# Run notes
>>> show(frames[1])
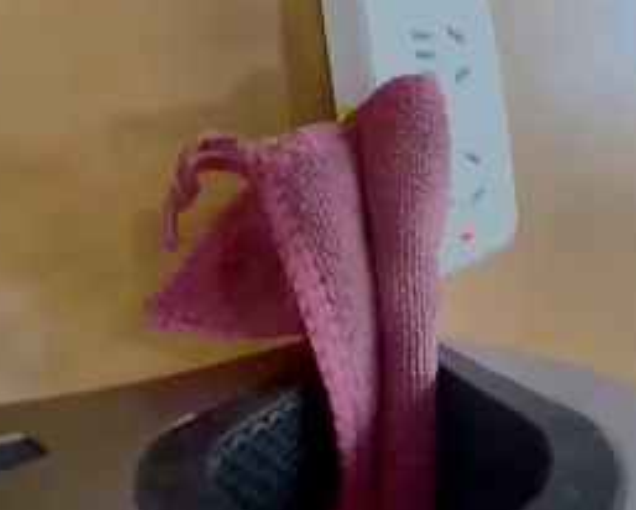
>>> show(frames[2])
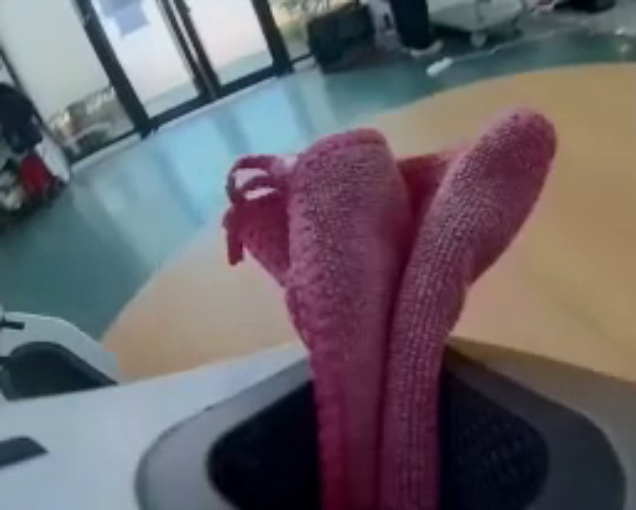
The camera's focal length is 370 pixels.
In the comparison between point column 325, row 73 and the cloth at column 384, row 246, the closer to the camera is the cloth at column 384, row 246.
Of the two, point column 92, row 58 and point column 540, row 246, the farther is point column 92, row 58.
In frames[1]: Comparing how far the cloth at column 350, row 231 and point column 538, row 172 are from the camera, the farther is point column 538, row 172.
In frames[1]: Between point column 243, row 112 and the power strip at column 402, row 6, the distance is 2.5 in.
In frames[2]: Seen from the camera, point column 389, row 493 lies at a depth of 3.2 in.
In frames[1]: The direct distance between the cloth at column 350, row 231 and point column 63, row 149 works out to 3.7 in.
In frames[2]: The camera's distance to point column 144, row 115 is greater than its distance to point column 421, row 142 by 119.2 in.
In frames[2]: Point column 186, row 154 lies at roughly 115.6 in from the camera.
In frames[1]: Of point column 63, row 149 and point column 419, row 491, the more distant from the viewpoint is point column 63, row 149.
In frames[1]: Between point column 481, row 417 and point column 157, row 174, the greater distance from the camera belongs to point column 157, row 174.
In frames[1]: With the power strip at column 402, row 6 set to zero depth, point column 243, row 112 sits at 1.1 in.
